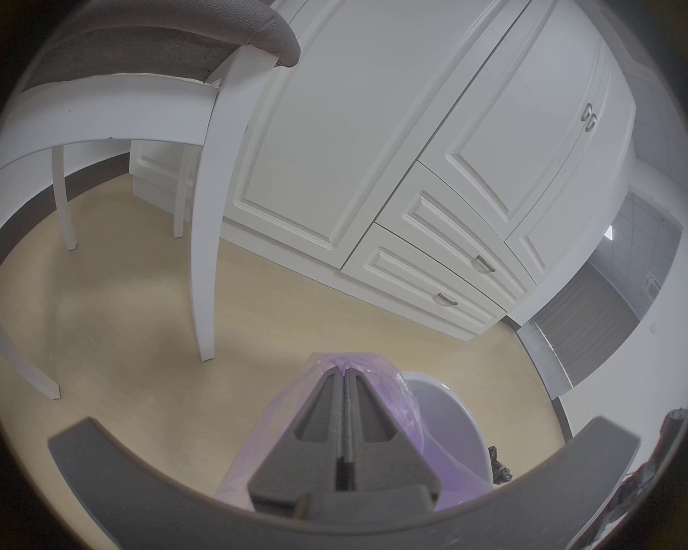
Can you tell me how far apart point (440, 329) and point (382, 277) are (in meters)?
0.43

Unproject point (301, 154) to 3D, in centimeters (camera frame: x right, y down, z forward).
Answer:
(-9.4, -27.3, 36.6)

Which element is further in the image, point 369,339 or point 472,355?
point 472,355

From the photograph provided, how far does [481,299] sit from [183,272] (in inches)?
38.29

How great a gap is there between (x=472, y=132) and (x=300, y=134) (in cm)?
39.3

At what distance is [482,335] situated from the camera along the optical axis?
103.0 cm

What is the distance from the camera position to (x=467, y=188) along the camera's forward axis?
391 millimetres

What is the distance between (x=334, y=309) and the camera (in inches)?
21.77

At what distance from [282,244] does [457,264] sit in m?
0.54

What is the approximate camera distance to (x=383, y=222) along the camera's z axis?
461 mm

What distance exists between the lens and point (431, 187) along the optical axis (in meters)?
0.40

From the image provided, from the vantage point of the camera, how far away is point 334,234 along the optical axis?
1.609 feet

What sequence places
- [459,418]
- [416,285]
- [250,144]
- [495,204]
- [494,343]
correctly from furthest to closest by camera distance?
1. [494,343]
2. [416,285]
3. [495,204]
4. [250,144]
5. [459,418]

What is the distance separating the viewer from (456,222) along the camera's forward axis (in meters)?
0.45

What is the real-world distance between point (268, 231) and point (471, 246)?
0.59m

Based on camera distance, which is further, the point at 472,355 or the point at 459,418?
the point at 472,355

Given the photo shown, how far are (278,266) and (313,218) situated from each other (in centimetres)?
19.8

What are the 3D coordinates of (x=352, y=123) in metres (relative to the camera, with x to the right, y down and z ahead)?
(0.018, -0.322, 0.323)

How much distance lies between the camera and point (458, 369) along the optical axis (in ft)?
2.08

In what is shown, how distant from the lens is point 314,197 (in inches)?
16.89

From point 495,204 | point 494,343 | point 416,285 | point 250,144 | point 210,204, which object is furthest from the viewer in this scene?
point 494,343

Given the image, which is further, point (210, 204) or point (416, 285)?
point (416, 285)

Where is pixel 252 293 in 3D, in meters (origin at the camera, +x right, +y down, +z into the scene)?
(-0.231, 0.044, 0.443)
